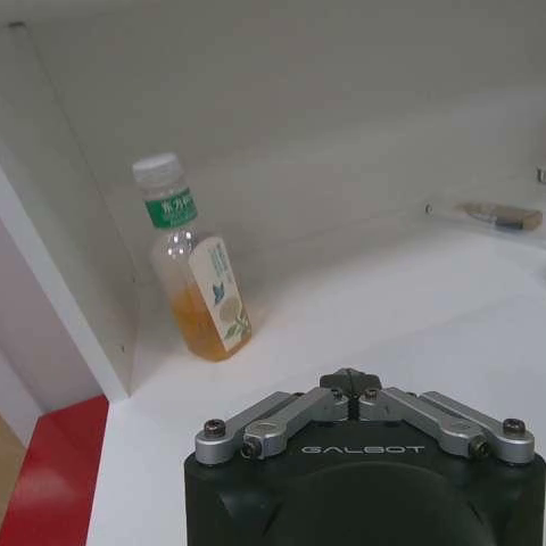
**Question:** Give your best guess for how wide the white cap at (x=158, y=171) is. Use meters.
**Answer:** 0.040 m

